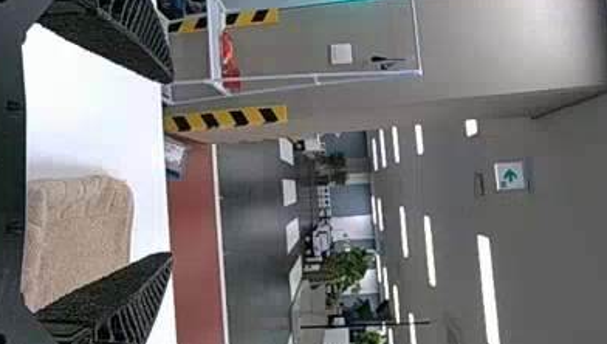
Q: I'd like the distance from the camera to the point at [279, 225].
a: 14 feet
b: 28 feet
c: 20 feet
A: c
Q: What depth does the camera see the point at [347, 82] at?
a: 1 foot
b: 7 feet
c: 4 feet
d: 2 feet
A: b
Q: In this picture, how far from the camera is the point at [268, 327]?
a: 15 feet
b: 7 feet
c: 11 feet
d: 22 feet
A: a
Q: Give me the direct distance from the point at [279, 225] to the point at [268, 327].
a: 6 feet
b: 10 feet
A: a
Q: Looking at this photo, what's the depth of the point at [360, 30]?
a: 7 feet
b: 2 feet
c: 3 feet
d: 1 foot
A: a
